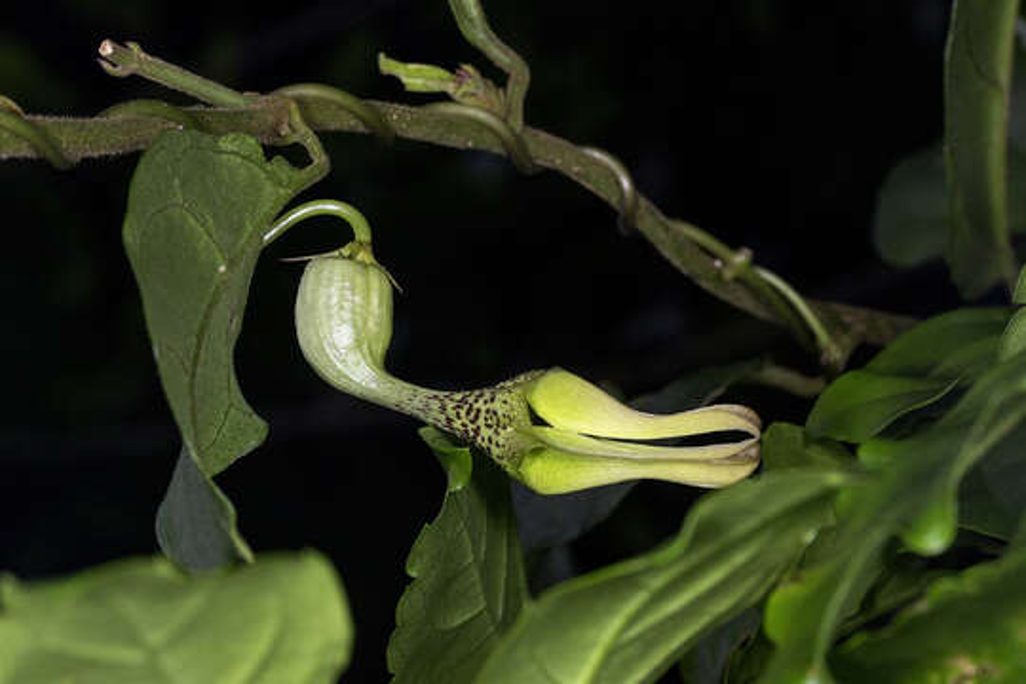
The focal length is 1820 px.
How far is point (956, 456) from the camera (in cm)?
12.6
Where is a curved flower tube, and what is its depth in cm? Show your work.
Position in the image: (513, 409)
Edge pixels: (297, 314), (734, 481)
Apparent size = sqrt((734 - 297)^2 + (481 - 314)^2) = 468 px
Physical size ≈ 4.2 cm
Depth = focal length * physical size / apparent size = 1820 * 4.2 / 468 = 16.3 cm
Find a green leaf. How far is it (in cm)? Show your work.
Position in the image: (204, 314)
Edge pixels: (200, 569), (204, 135)
Apparent size = sqrt((204 - 200)^2 + (569 - 135)^2) = 434 px
Physical size ≈ 3.6 cm
Depth = focal length * physical size / apparent size = 1820 * 3.6 / 434 = 15.1 cm
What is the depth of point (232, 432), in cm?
15.6
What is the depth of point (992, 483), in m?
0.16
